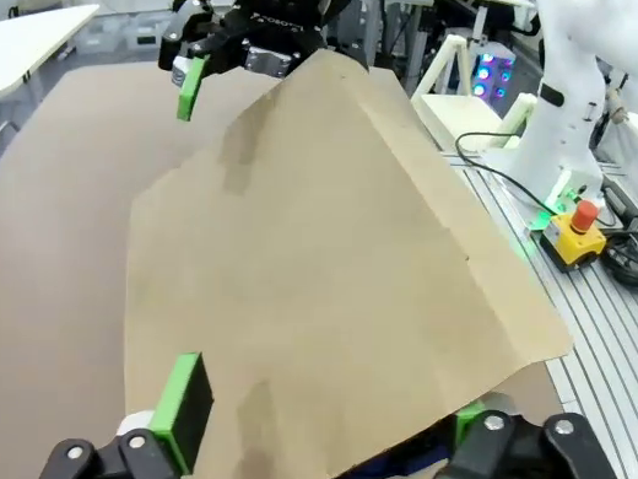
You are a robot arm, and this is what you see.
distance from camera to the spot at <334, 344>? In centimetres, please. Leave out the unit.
15.7
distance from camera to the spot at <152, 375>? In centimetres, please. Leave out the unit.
22.0
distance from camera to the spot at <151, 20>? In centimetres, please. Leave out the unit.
301.4
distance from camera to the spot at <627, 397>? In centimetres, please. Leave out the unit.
46.5
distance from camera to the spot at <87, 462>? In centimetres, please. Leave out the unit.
9.2
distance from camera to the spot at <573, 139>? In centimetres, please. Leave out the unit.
62.7
